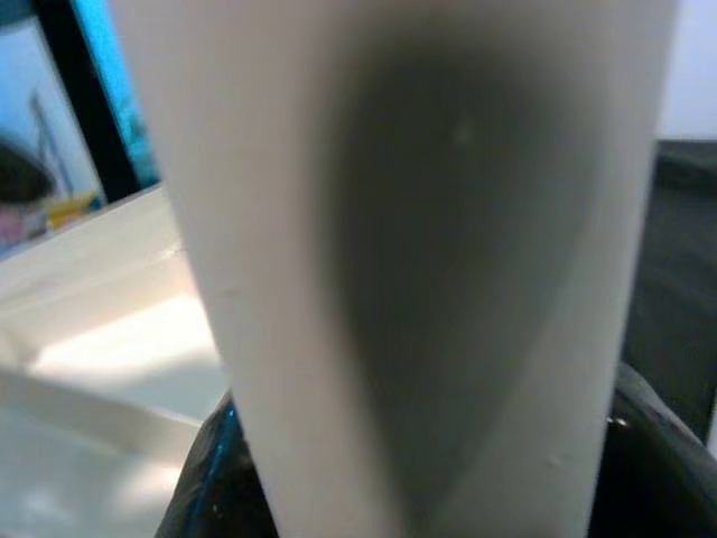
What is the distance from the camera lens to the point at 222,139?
0.042 metres

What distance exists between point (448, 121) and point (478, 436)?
0.036 metres

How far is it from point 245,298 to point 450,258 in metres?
0.022

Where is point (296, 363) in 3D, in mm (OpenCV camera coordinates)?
(-7, 11, 49)

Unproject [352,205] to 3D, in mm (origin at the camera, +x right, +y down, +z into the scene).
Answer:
(-1, -5, 41)

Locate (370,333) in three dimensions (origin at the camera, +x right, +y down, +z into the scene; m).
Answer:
(0.001, 0.007, 0.046)

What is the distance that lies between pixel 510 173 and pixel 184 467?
5.5 cm

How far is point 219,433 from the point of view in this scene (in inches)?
2.42

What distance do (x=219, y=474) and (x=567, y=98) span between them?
5.9cm

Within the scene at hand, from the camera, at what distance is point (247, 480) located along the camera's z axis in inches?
2.31

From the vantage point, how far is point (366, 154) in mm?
39

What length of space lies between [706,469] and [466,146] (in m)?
0.054

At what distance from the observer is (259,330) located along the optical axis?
1.95 inches

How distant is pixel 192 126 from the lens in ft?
0.141

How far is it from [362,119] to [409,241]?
0.012 meters

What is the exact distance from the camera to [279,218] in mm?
43

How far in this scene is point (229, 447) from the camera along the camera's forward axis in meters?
0.060

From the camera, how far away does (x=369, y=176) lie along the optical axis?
0.040m
